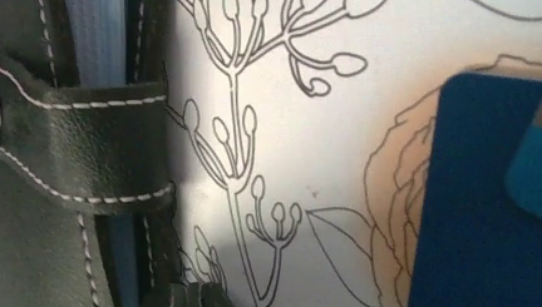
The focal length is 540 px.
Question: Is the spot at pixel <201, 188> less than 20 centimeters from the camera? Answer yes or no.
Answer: Yes

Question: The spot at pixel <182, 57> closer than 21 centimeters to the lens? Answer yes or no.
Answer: Yes

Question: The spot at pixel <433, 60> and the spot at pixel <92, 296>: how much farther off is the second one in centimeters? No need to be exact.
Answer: About 3 centimeters

